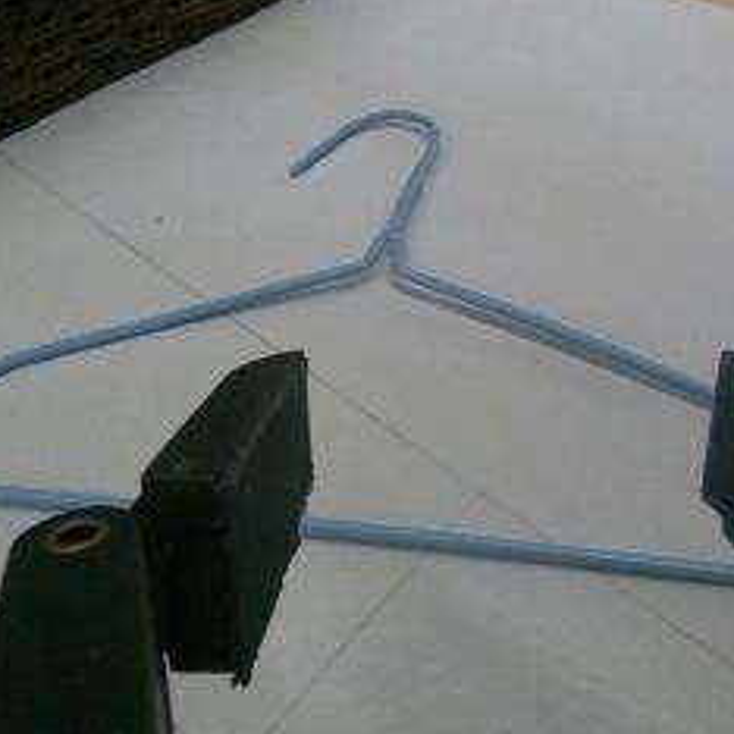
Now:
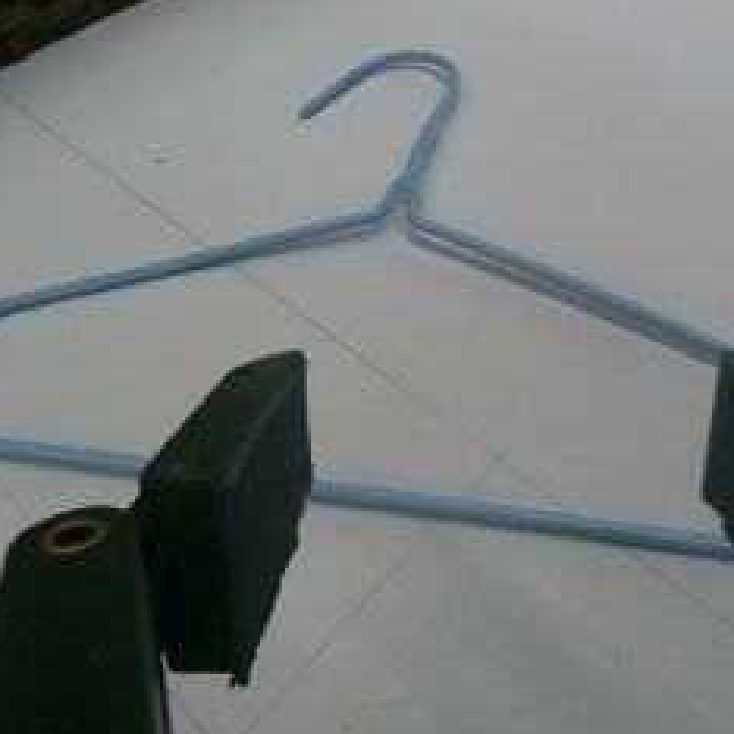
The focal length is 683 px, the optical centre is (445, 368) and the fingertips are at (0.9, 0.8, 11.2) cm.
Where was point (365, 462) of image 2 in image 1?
[356, 500]
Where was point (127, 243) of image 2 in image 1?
[129, 298]
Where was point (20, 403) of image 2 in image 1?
[29, 452]
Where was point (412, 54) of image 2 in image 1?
[395, 114]
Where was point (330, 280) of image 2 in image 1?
[321, 328]
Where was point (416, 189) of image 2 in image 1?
[400, 241]
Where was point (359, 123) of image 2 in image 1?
[346, 180]
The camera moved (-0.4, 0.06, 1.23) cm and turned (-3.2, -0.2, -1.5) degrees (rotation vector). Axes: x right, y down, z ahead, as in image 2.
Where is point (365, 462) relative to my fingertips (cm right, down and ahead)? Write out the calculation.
Match in image 1: (356, 500)
Lens distortion: small
Without the rotation = (356, 500) rotated by (3.2, 0.2, 1.5) degrees = (356, 458)
Parallax in x = 356 - 365 = -9 px, too small to triangulate
Depth: about 18.1 cm
Right of the camera = (x - centre x) * depth / focal length = (365 - 445) * 18.1 / 683 = -2.1 cm
Down from the camera = (y - centre y) * depth / focal length = (462 - 368) * 18.1 / 683 = 2.5 cm
Offset = (right, down, depth) - fingertips = (-2.1, 2.5, 18.1) - (0.9, 0.8, 11.2) = (-3.0, 1.7, 6.9) cm
Would closing now pinch that exact spot? no
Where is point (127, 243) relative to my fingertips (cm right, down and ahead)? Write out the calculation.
Match in image 1: (129, 298)
Lens distortion: small
Without the rotation = (129, 298) rotated by (3.2, 0.2, 1.5) degrees = (132, 251)
Parallax in y = 251 - 243 = 8 px, too small to triangulate
Depth: about 23.3 cm
Right of the camera = (x - centre x) * depth / focal length = (127 - 445) * 23.3 / 683 = -10.8 cm
Down from the camera = (y - centre y) * depth / focal length = (243 - 368) * 23.3 / 683 = -4.3 cm
Offset = (right, down, depth) - fingertips = (-10.8, -4.3, 23.3) - (0.9, 0.8, 11.2) = (-11.7, -5.1, 12.1) cm
Would closing now pinch that exact spot? no
